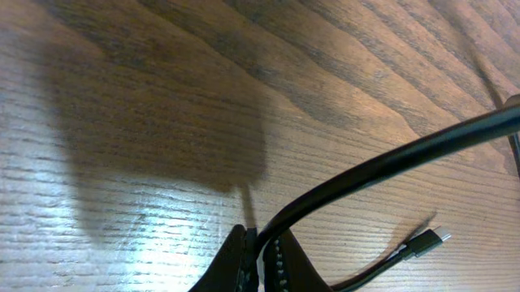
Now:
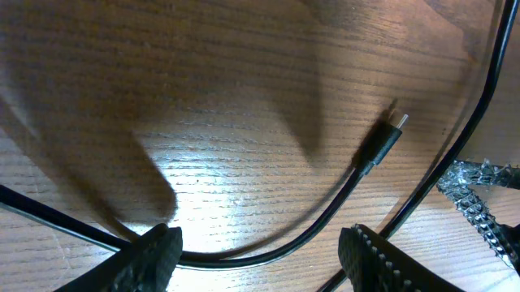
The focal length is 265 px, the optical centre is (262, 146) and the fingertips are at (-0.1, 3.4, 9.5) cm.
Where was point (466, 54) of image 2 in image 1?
[505, 170]
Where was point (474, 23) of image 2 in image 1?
[510, 152]
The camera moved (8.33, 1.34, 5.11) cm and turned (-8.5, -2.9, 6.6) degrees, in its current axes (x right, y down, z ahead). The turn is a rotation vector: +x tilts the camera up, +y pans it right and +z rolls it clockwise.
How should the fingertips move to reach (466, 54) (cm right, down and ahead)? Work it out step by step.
Match in image 1: (505, 170)
Lens distortion: small
With the camera's turn undone = (505, 170) rotated by (8.5, 2.9, -6.6) degrees = (531, 100)
Disparity in x = 531 - 466 = 65 px
Pixels from centre = 531 - 262 = 269 px
Depth = (focal length * move right - pixels from centre * move ahead) / disparity = (265 * 8.33 - 269 * 5.11) / 65 = (2207.45 - 1374.59) / 65 = 832.86 / 65 = 12.8 cm
Right of the camera: about 10.0 cm
Down from the camera: about -4.5 cm
From the fingertips = (right, down, depth) - fingertips = (10.0, -4.5, 12.8) - (-0.1, 3.4, 9.5) = (10.1, -7.9, 3.3) cm
Between the fingers? no
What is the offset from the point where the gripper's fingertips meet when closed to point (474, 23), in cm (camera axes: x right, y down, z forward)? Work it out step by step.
Match in image 1: (510, 152)
Lens distortion: small
With the camera's turn undone = (510, 152) rotated by (8.5, 2.9, -6.6) degrees = (537, 80)
Disparity in x = 537 - 474 = 63 px
Pixels from centre = 537 - 262 = 275 px
Depth = (focal length * move right - pixels from centre * move ahead) / disparity = (265 * 8.33 - 275 * 5.11) / 63 = (2207.45 - 1405.25) / 63 = 802.2 / 63 = 12.7 cm
Right of the camera: about 10.3 cm
Down from the camera: about -6.0 cm
From the fingertips = (right, down, depth) - fingertips = (10.3, -6.0, 12.7) - (-0.1, 3.4, 9.5) = (10.4, -9.4, 3.2) cm
Between the fingers? no
